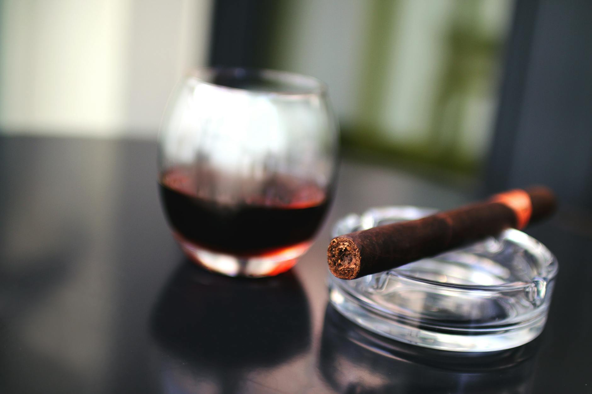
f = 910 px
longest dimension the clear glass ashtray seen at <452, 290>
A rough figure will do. 10 cm
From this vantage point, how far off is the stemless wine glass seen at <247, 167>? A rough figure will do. 46 cm
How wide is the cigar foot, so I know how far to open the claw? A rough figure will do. 2 cm
